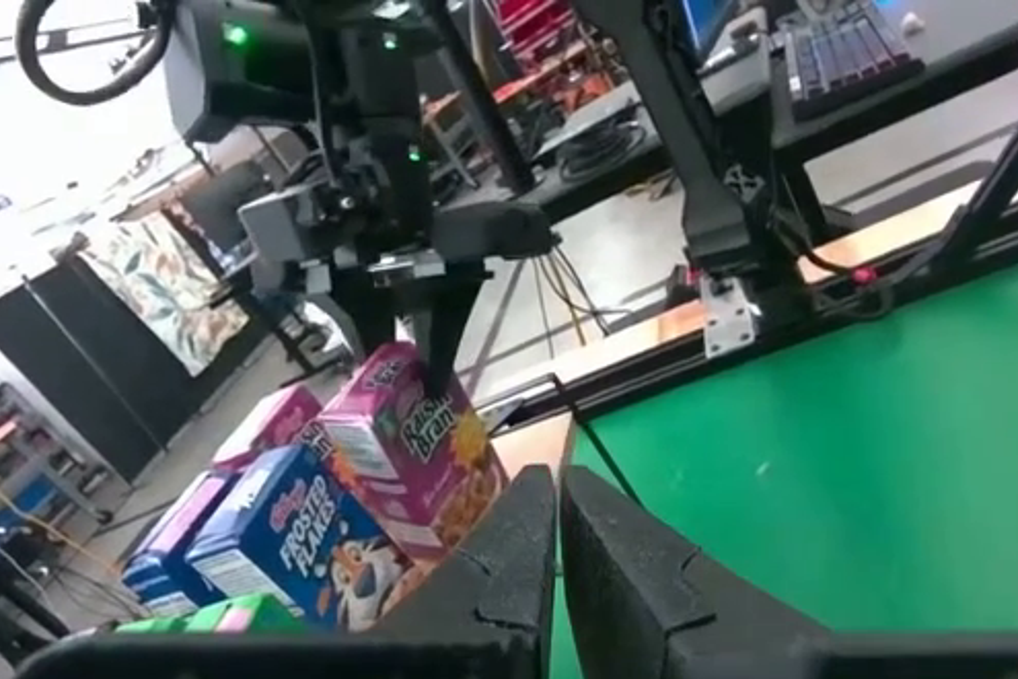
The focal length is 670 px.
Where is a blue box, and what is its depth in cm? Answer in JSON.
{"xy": [291, 544], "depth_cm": 32.8}
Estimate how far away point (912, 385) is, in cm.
51.8
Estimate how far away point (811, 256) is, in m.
0.628
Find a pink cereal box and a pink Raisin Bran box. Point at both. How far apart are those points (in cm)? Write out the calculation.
Pink cereal box: pixel (286, 410), depth ≈ 45.0 cm
Pink Raisin Bran box: pixel (410, 439), depth ≈ 36.6 cm
Gap across the image ≈ 9.5 cm
Depth gap = 45.0 − 36.6 = 8.4 cm
Total distance = √(gap across the image² + depth gap²) = √(9.5² + 8.4²) = 12.7 cm
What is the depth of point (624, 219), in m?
3.670
